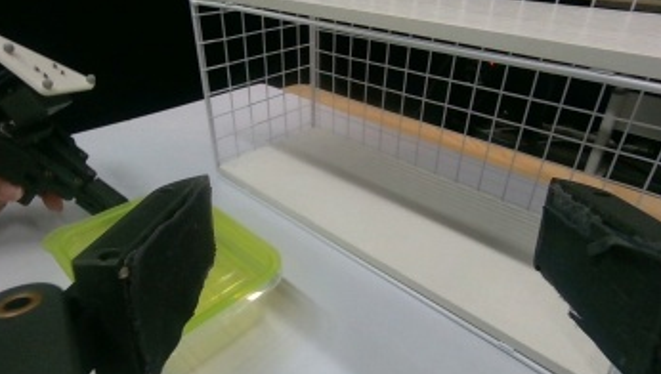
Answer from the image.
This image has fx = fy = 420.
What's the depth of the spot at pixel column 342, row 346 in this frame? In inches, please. 11.1 in
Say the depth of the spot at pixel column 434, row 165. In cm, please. 47.2 cm
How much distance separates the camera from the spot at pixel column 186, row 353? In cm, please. 27.6 cm
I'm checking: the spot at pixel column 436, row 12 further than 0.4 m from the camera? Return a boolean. False
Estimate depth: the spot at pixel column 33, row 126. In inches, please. 13.0 in
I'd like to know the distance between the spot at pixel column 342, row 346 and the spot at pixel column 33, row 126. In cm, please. 29.4 cm
